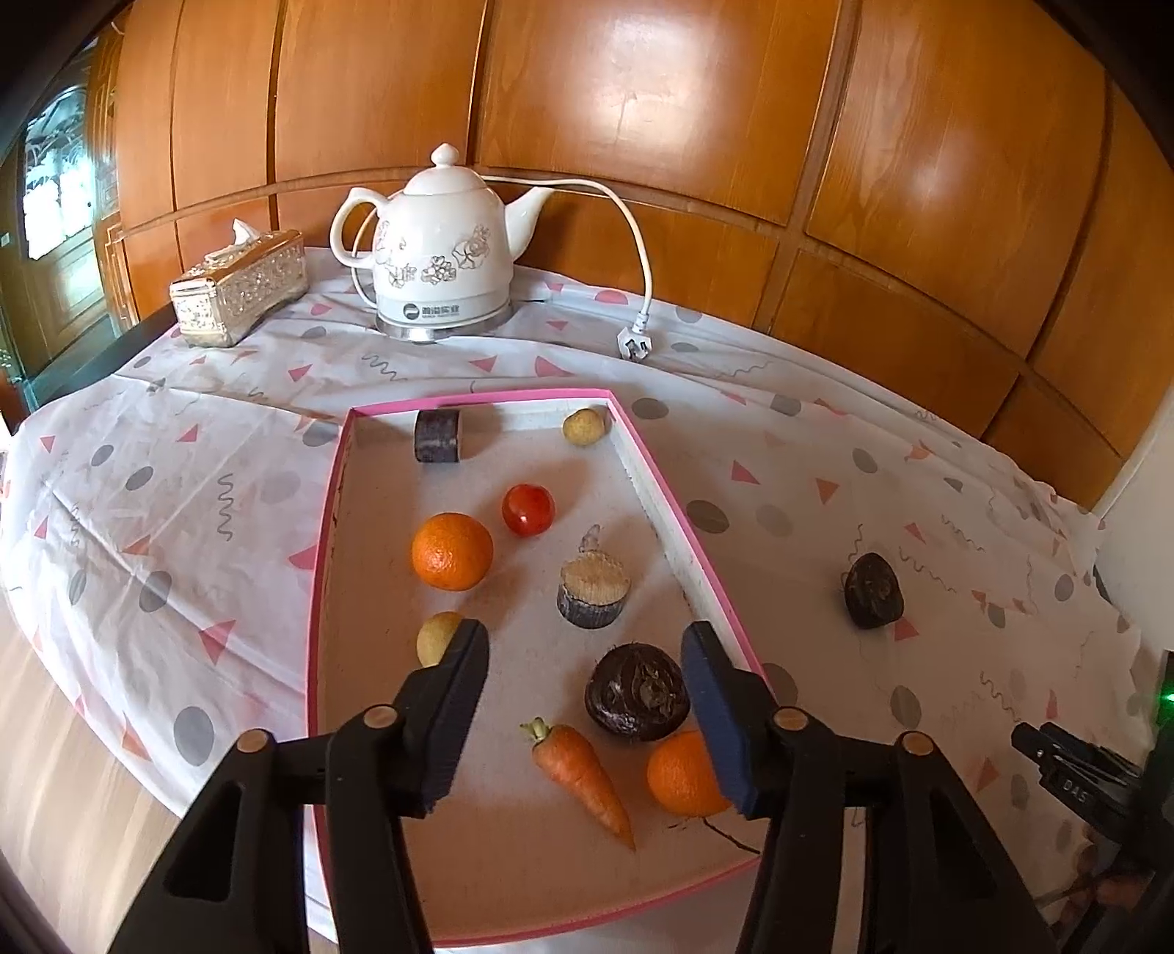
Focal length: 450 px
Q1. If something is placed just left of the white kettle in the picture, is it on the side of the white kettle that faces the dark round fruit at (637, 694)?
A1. No.

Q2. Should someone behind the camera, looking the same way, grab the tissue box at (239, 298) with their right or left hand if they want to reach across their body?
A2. Right.

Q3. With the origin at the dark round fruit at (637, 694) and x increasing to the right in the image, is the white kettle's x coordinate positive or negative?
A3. Negative.

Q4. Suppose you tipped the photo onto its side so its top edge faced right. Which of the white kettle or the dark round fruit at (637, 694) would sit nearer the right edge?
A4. The white kettle.

